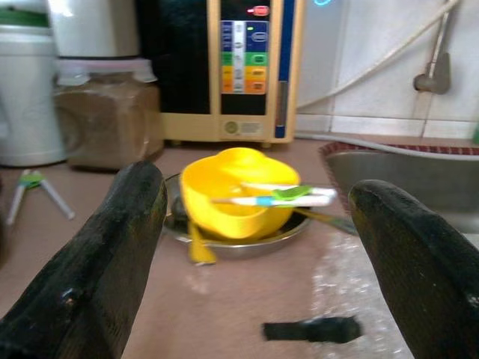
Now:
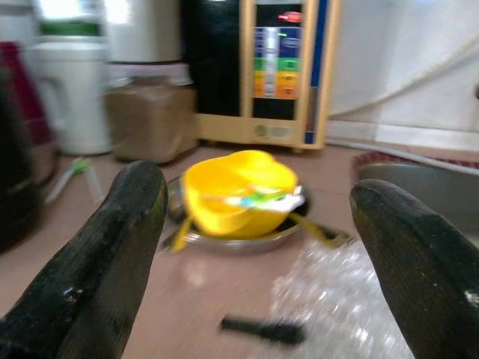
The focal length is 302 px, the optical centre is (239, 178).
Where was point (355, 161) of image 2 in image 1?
[321, 152]
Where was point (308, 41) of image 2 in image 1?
[275, 35]
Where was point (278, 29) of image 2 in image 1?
[245, 23]
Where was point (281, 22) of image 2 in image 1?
[247, 15]
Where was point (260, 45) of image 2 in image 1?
[228, 40]
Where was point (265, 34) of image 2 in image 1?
[232, 28]
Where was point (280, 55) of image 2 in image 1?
[247, 50]
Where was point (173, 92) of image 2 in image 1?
[138, 90]
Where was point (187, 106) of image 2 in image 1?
[152, 105]
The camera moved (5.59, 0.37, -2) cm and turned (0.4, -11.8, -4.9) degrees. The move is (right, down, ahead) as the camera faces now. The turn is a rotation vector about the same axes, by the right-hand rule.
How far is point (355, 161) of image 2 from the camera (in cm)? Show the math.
Match in image 1: (321, 152)
Lens distortion: small
Without the rotation = (321, 152) rotated by (-0.4, 11.8, 4.9) degrees = (395, 163)
Parallax in x = 395 - 355 = 40 px
Pixels from centre = 395 - 239 = 156 px
Depth = (focal length * move right - pixels from centre * move ahead) / parallax = (302 * 5.59 - 156 * (-2)) / 40 = (1688.18 - (-312)) / 40 = 2000.18 / 40 = 50.0 cm
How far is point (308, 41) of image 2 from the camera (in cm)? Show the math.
Match in image 1: (275, 35)
Lens distortion: small
Without the rotation = (275, 35) rotated by (-0.4, 11.8, 4.9) degrees = (353, 37)
Parallax in x = 353 - 308 = 45 px
Pixels from centre = 353 - 239 = 114 px
Depth = (focal length * move right - pixels from centre * move ahead) / parallax = (302 * 5.59 - 114 * (-2)) / 45 = (1688.18 - (-228)) / 45 = 1916.18 / 45 = 42.6 cm
